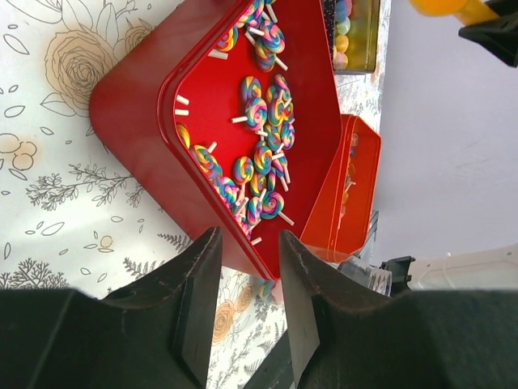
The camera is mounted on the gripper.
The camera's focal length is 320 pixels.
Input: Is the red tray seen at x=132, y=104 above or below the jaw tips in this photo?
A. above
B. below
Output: A
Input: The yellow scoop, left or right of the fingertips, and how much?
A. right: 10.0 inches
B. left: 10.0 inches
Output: A
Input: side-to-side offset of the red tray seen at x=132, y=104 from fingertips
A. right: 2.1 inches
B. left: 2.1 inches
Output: B
